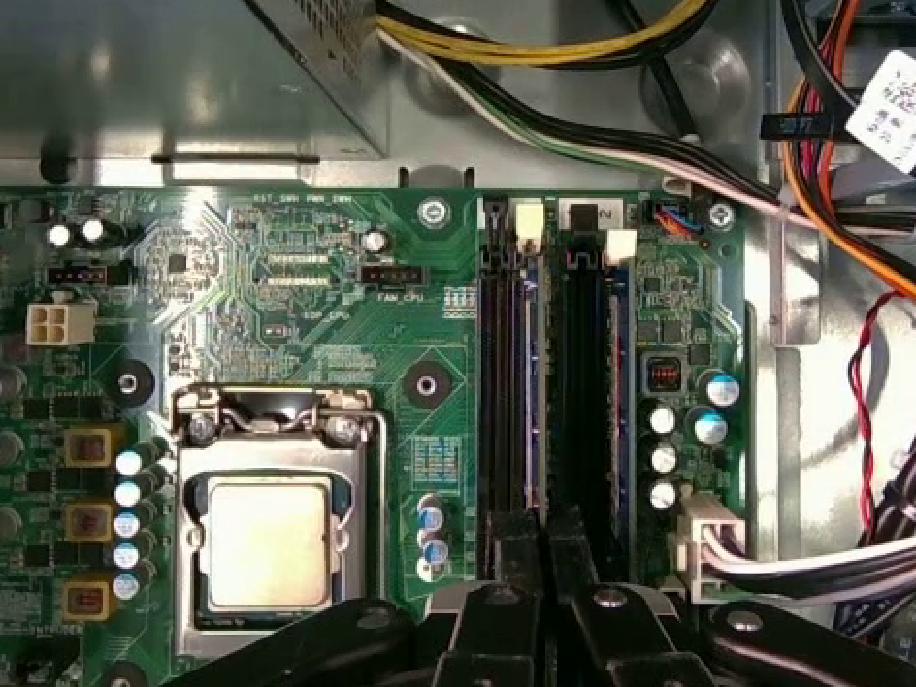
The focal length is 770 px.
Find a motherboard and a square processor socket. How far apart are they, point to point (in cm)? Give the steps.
Motherboard: pixel (183, 420), depth ~ 18.8 cm
Square processor socket: pixel (266, 563), depth ~ 18.5 cm
Gap across the image ~ 4.0 cm
Depth gap = 18.8 - 18.5 = 0.3 cm
Distance = sqrt(gap across the image**2 + depth gap**2) = sqrt(4.0**2 + 0.3**2) = 4.0 cm
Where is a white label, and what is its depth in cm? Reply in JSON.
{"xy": [909, 109], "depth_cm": 11.6}
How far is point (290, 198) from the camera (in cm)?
19.6
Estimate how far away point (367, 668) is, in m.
0.096
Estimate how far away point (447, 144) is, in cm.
20.5
